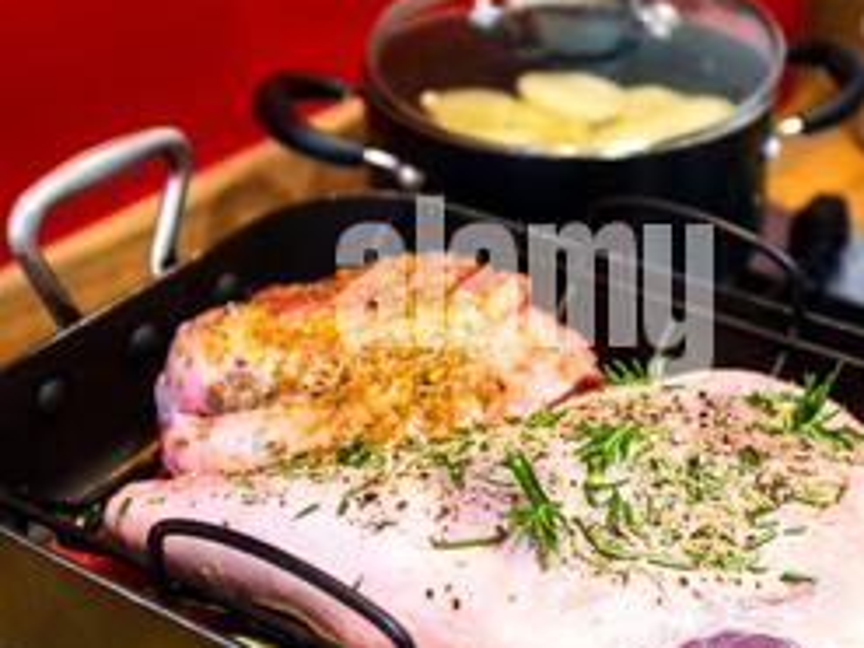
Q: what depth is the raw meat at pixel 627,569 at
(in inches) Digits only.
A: 39.6
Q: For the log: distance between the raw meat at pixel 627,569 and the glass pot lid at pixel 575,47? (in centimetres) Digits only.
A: 44.4
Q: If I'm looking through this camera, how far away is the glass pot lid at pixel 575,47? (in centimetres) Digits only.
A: 136.6
